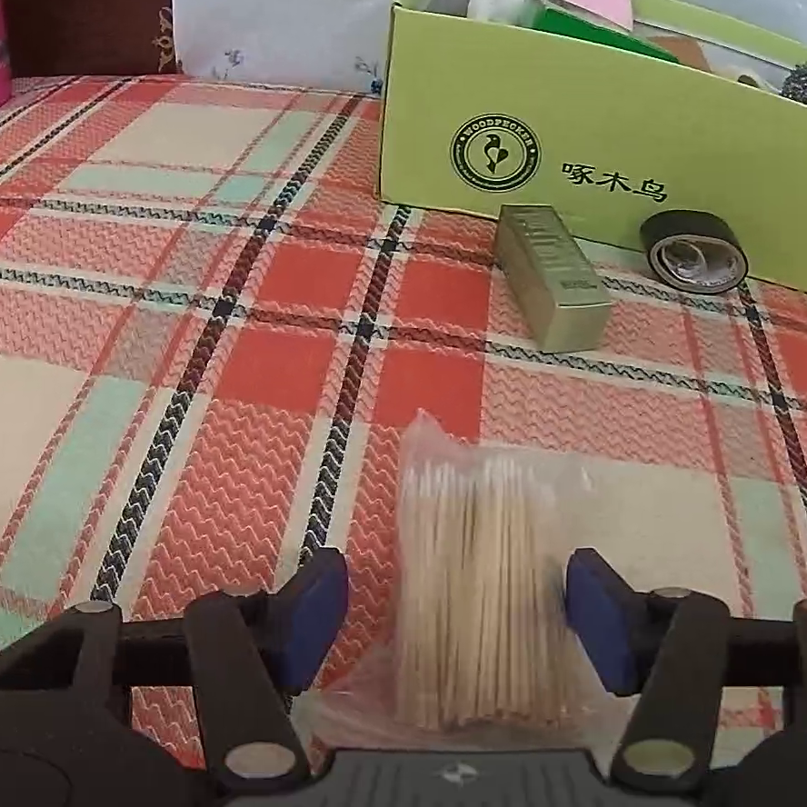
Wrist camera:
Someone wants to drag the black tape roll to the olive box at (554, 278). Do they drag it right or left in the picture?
left

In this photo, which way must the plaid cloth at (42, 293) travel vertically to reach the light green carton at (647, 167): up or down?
up

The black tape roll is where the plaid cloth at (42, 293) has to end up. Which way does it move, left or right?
right

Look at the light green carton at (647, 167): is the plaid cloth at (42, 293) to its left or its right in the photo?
left

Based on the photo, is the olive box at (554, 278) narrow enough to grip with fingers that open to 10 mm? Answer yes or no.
No.

